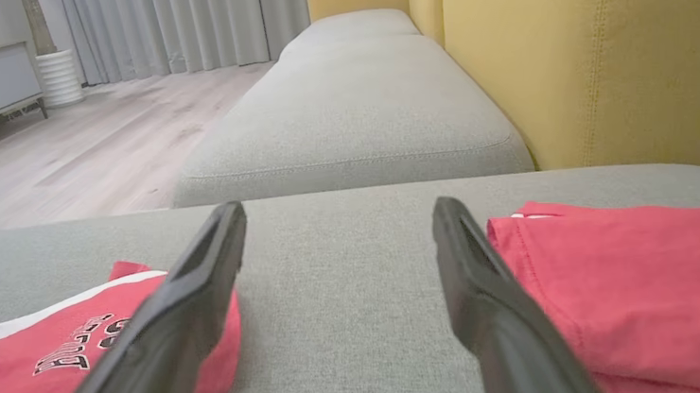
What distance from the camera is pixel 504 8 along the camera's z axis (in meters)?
0.83

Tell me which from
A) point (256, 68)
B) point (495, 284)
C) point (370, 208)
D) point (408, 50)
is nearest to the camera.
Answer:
point (495, 284)

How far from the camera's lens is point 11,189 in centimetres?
177.0

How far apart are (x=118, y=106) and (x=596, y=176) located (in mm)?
3103

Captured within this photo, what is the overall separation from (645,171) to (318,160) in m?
0.41

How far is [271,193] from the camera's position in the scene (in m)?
0.69

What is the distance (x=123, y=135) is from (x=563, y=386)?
2553 millimetres

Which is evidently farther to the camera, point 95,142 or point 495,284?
point 95,142

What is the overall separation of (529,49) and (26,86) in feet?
10.24

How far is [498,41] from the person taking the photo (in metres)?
0.88

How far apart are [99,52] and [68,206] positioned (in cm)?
297.3

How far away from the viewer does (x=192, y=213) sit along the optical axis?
49.0 cm

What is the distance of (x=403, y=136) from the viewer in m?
0.70

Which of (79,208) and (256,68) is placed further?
(256,68)

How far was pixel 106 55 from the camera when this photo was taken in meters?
3.93

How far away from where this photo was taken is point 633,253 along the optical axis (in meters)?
0.29

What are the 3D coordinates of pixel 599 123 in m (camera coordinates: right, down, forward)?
(0.311, -0.092, 0.589)

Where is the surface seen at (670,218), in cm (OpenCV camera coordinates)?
(21.1, 1.5, 31.3)

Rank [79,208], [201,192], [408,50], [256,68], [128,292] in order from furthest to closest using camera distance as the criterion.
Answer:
[256,68] > [79,208] > [408,50] > [201,192] > [128,292]

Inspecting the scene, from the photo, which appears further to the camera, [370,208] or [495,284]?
[370,208]

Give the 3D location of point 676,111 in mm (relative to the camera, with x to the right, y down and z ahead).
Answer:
(388, -101, 556)

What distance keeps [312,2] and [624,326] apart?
2929mm

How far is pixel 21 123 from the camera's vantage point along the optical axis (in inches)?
116.02
